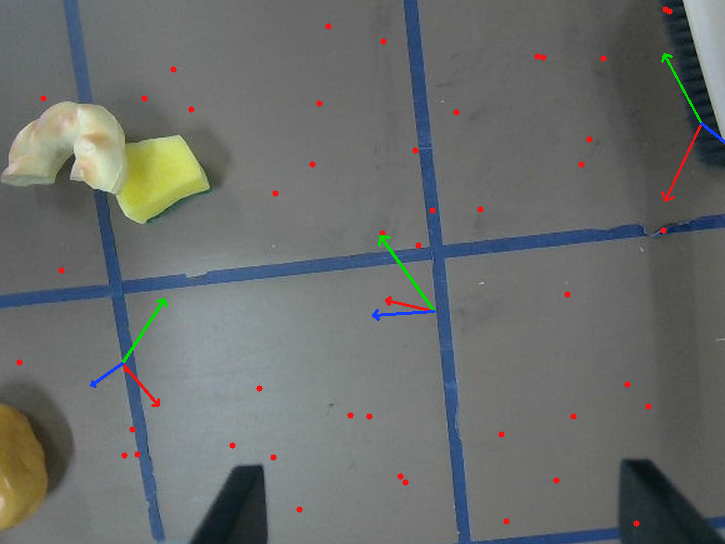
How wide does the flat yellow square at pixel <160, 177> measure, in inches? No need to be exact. 2 inches.
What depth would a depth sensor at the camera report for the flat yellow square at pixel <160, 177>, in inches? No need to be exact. 16 inches.
